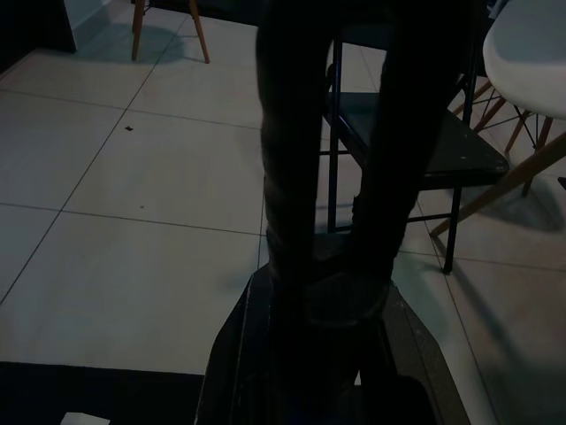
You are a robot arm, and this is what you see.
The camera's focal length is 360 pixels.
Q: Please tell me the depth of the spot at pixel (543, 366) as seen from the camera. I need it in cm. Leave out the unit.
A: 87.1
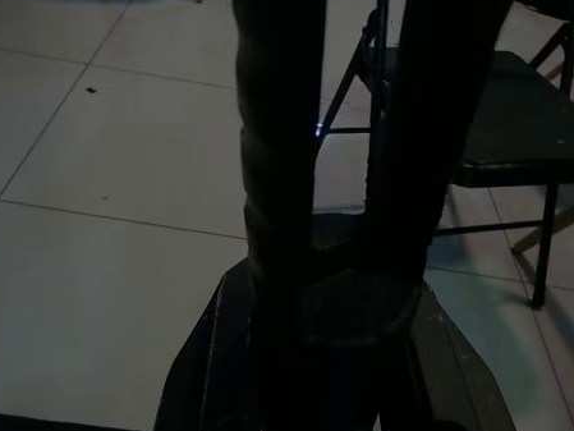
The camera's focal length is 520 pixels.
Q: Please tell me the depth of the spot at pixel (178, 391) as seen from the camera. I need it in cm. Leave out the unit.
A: 6.9
